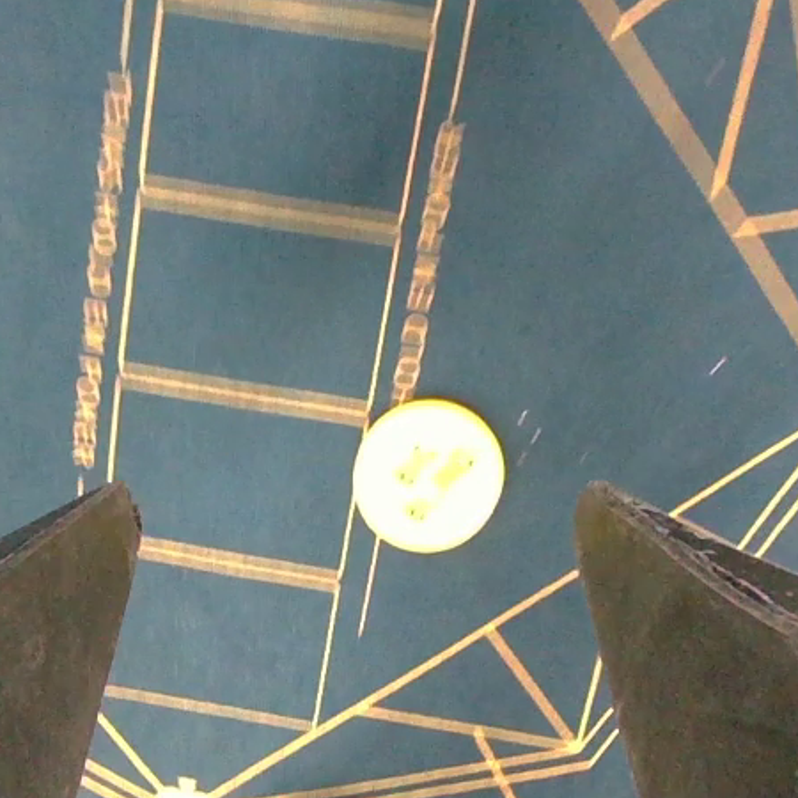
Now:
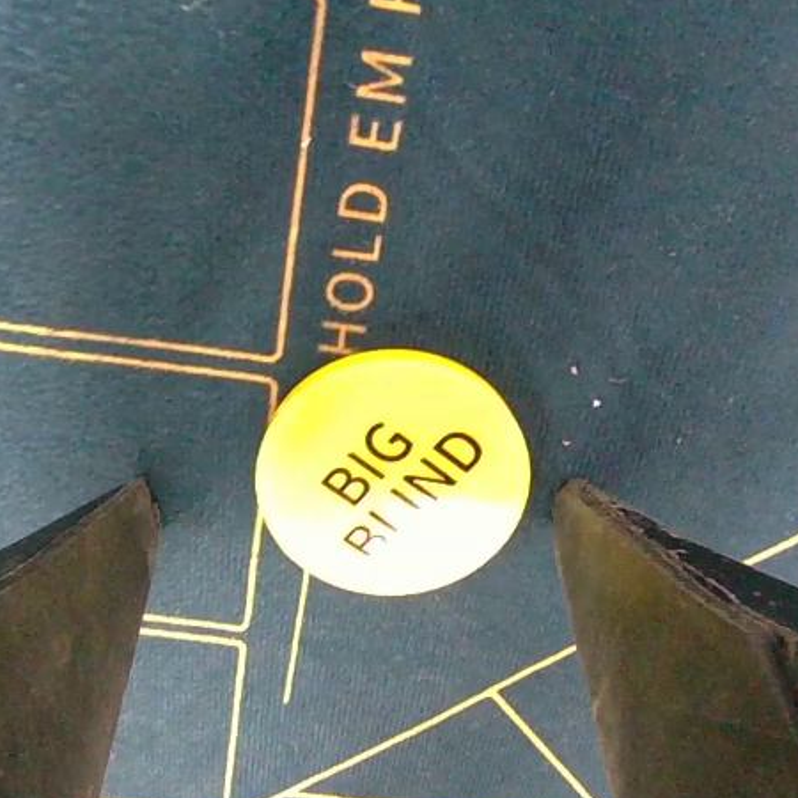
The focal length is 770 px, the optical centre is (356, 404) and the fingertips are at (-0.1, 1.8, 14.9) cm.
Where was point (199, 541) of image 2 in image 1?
[317, 517]
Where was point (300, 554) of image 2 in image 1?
[376, 523]
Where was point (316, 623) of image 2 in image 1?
[382, 572]
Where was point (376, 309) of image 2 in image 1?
[421, 379]
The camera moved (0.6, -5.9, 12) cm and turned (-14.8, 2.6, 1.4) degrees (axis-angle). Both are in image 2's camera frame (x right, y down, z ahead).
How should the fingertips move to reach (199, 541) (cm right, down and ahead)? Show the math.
In image 1: (317, 517)
Lens distortion: small
Without the rotation = (317, 517) rotated by (14.8, -2.6, -1.4) degrees = (282, 318)
Disparity in y = 318 - 541 = -223 px
Pixels from centre = 318 - 404 = -86 px
Depth = (focal length * move down - pixels from centre * move ahead) / disparity = (770 * (-5.9) - (-86) * 12) / (-223) = (-4543 - (-1032)) / (-223) = -3511 / (-223) = 15.7 cm
Right of the camera = (x - centre x) * depth / focal length = (199 - 356) * 15.7 / 770 = -3.2 cm
Down from the camera = (y - centre y) * depth / focal length = (541 - 404) * 15.7 / 770 = 2.8 cm
Offset = (right, down, depth) - fingertips = (-3.2, 2.8, 15.7) - (-0.1, 1.8, 14.9) = (-3.1, 1.0, 0.8) cm
Between the fingers? maybe
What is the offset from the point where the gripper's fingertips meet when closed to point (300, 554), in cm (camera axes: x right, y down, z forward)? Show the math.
In image 1: (376, 523)
Lens distortion: small
Without the rotation = (376, 523) rotated by (14.8, -2.6, -1.4) degrees = (341, 323)
Disparity in y = 323 - 554 = -231 px
Pixels from centre = 323 - 404 = -81 px
Depth = (focal length * move down - pixels from centre * move ahead) / disparity = (770 * (-5.9) - (-81) * 12) / (-231) = (-4543 - (-972)) / (-231) = -3571 / (-231) = 15.5 cm
Right of the camera = (x - centre x) * depth / focal length = (300 - 356) * 15.5 / 770 = -1.1 cm
Down from the camera = (y - centre y) * depth / focal length = (554 - 404) * 15.5 / 770 = 3.0 cm
Offset = (right, down, depth) - fingertips = (-1.1, 3.0, 15.5) - (-0.1, 1.8, 14.9) = (-1.0, 1.2, 0.6) cm
Between the fingers? maybe
